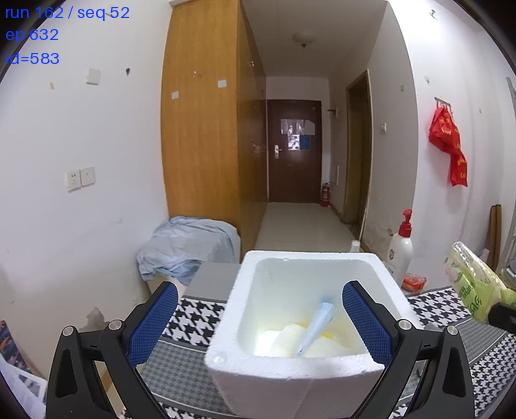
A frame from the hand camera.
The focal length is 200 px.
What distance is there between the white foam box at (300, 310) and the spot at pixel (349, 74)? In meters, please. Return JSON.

{"answer_m": 2.966}

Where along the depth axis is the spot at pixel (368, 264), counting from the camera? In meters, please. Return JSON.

{"answer_m": 0.221}

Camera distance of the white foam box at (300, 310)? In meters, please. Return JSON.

{"answer_m": 0.270}

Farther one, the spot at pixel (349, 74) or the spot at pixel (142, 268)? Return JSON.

{"answer": "spot at pixel (349, 74)"}

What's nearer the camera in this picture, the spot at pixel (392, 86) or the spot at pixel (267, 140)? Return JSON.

{"answer": "spot at pixel (392, 86)"}

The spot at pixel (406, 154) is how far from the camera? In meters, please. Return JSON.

{"answer_m": 1.133}

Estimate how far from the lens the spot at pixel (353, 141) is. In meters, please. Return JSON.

{"answer_m": 2.346}

